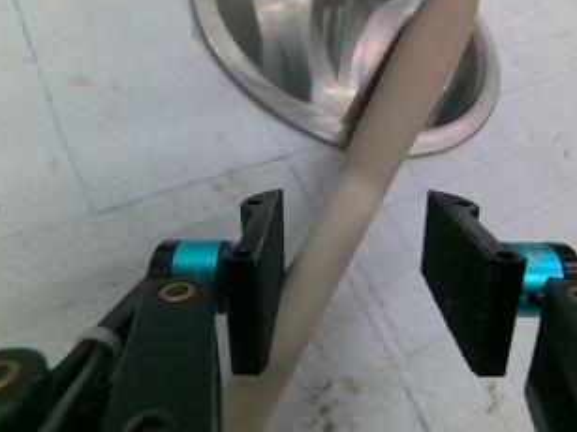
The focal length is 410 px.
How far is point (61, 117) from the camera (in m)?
0.126
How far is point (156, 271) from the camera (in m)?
0.077
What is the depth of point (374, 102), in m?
0.136
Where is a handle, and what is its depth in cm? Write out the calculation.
Location: (388, 160)
Endpoints: (329, 195), (372, 217)
Size in the image = √((372 − 329)² + (217 − 195)²) = 48 px
Real size ≈ 1.4 cm
Distance = focal length × real size / size in the image = 410 × 1.4 / 48 = 12.0 cm
